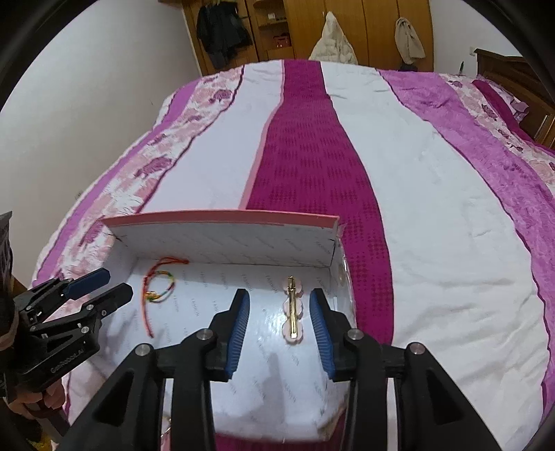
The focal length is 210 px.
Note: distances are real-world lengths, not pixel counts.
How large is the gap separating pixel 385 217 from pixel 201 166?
343mm

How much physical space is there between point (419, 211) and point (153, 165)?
1.818 feet

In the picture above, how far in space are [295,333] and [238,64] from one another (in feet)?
10.101

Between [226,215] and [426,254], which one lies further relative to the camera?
[426,254]

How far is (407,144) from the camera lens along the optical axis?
344 mm

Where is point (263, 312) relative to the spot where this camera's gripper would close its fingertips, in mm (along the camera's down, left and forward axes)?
(30, 14, 64)

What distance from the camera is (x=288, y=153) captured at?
0.359m

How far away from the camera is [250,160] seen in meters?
0.364

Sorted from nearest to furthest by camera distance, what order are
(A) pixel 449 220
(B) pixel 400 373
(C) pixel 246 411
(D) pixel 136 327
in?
(B) pixel 400 373 < (C) pixel 246 411 < (D) pixel 136 327 < (A) pixel 449 220

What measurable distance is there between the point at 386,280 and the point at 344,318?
0.122m

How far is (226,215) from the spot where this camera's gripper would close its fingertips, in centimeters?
7.9

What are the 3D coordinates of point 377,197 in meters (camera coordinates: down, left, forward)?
(-0.057, -0.133, 0.259)

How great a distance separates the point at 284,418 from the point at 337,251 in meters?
0.150

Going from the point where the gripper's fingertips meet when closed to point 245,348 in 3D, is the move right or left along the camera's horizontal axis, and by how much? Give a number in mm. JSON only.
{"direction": "left", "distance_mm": 30}

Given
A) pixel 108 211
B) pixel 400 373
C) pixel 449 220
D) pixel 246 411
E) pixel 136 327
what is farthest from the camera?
pixel 108 211

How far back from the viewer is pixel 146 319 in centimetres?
19.7

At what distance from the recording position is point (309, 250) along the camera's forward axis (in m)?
0.188

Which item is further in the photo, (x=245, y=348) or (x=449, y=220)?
(x=449, y=220)

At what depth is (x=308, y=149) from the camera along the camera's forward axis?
363 millimetres

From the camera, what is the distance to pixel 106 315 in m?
0.127

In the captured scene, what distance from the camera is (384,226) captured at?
22.8 centimetres

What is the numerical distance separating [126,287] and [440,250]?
1.054 ft

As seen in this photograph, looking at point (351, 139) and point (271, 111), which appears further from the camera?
point (271, 111)

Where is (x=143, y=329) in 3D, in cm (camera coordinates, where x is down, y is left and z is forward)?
(10.0, 15.0, 19.0)

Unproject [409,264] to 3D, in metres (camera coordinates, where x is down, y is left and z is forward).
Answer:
(0.024, -0.137, 0.190)

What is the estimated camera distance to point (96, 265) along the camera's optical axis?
0.834 ft

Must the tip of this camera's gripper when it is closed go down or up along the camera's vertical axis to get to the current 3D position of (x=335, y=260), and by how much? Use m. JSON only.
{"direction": "up", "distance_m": 0.020}
